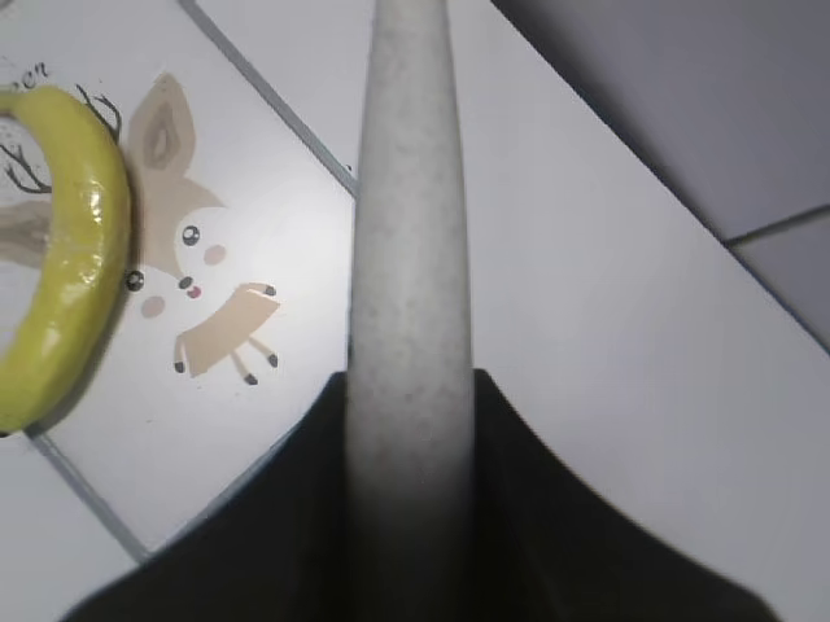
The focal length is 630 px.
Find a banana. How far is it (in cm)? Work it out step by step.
Pixel: (44, 362)
Edges: (65, 92), (65, 397)
Size in the image = 397 - 92 = 305 px
Real size ~ 15.7 cm
Distance from the camera = focal length * real size / size in the image = 630 * 15.7 / 305 = 32.4 cm
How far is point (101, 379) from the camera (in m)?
0.344
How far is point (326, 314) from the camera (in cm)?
35.2
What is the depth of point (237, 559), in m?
0.065
